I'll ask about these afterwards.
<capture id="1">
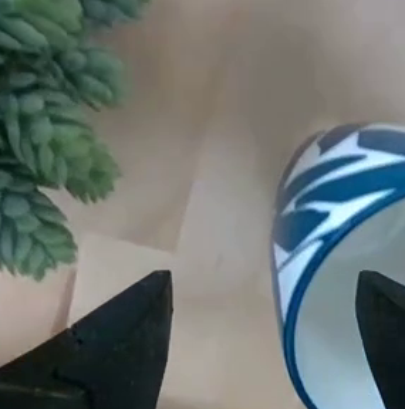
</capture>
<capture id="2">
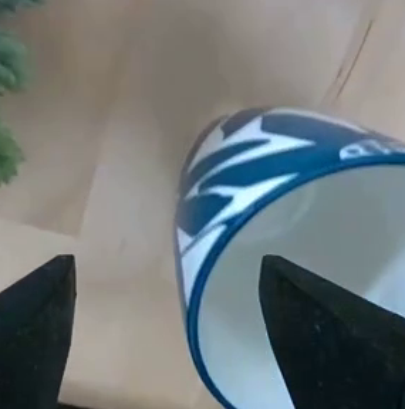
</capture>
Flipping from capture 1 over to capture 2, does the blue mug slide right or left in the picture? left
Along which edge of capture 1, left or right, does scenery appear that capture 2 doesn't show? left
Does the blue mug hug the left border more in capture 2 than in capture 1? yes
